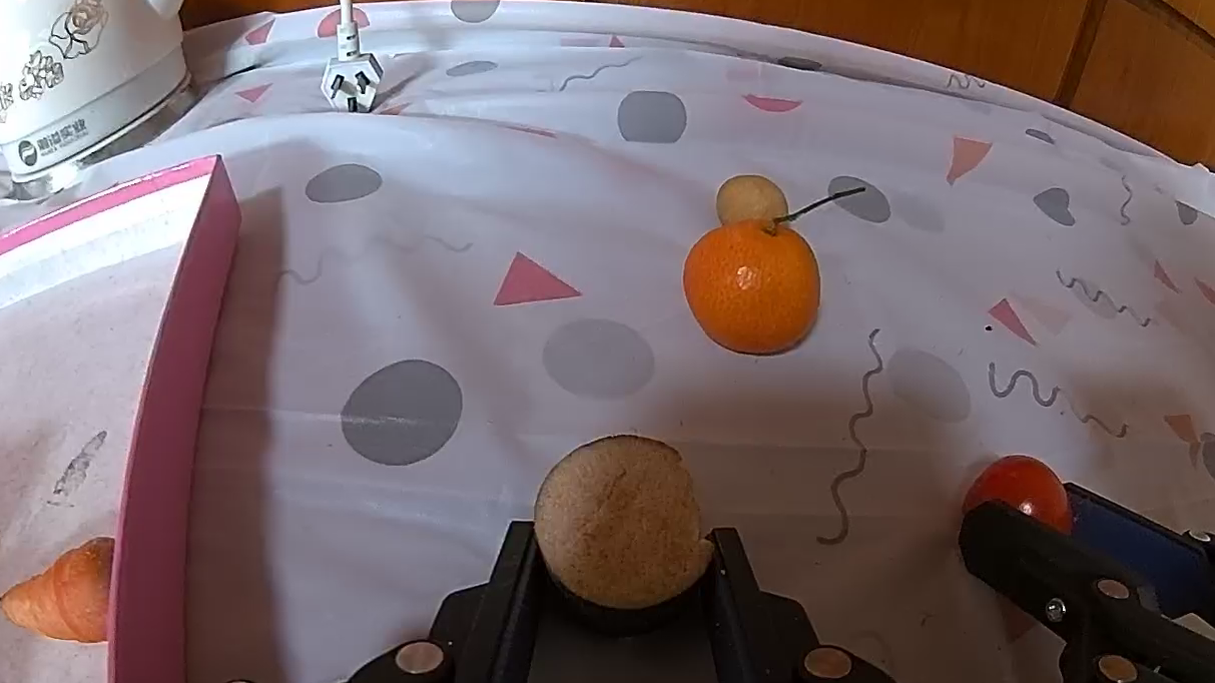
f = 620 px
Query: Which edge of the image, right or left, should be trimmed inward to remove the orange near (751, 288) while keeping the tomato near (1017, 485)?
Result: left
Query: A mislabeled point sits on the tomato near (1017, 485) although it was supposed to mark the loose plug. Is the mistake an offset to the left or right?
Result: right
Query: Cutting away the image from the top down, is the orange near (751, 288) gone before the tomato near (1017, 485)?
Result: yes
Query: Is the pink-walled tray near (175, 384) closer to the image's left edge than to its right edge?
Result: yes
Query: Mirror this picture across its vertical midline: is the loose plug now right or left of centre?
Result: right
Query: Could the gripper sweep through the whole right half of the photo and hit the part of the pink-walled tray near (175, 384)?
Result: no
